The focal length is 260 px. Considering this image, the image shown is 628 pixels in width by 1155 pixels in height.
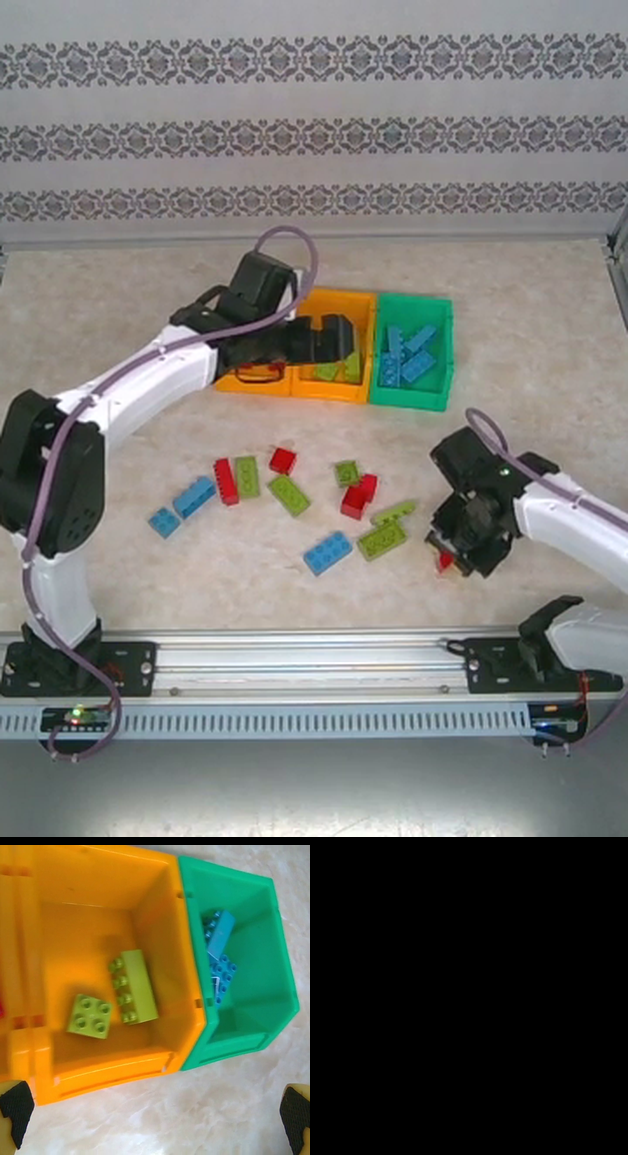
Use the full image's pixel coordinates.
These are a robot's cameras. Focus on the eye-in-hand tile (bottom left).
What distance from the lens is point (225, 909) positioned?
0.951 feet

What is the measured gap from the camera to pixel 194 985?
195 millimetres

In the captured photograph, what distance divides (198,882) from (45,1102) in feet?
0.730

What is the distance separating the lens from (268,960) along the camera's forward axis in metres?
0.269

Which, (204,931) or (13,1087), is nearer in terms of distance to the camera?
(13,1087)

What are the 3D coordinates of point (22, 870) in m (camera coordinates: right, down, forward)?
(-0.079, -0.077, 0.151)

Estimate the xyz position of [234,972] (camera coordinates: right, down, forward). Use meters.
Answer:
(0.096, -0.033, 0.308)

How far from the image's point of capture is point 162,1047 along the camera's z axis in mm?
231

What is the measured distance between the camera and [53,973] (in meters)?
0.220

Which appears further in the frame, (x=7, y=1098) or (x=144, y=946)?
(x=144, y=946)

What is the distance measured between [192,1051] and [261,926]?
158 millimetres

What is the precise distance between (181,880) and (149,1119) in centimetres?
21.8

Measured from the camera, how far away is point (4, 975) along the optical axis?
0.136 m

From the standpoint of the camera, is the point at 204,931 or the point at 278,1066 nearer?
the point at 204,931

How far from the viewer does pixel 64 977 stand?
0.734 feet

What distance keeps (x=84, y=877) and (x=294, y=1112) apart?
0.692ft

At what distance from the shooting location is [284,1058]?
1.143ft

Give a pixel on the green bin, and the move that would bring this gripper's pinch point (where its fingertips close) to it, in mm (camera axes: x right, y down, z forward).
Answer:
(264, 955), offset (117, -83, 179)
